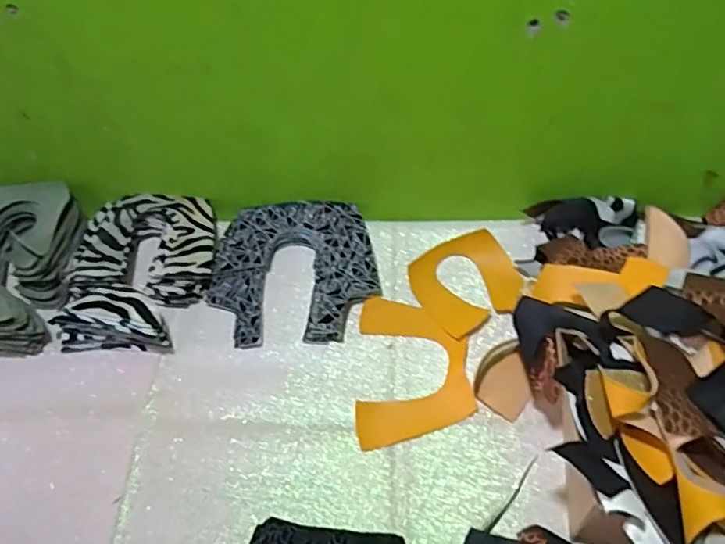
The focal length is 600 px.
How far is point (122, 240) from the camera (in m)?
0.703
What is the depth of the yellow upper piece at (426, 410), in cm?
62.8
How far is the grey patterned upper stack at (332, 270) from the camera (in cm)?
70.1
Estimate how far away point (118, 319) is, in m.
0.639
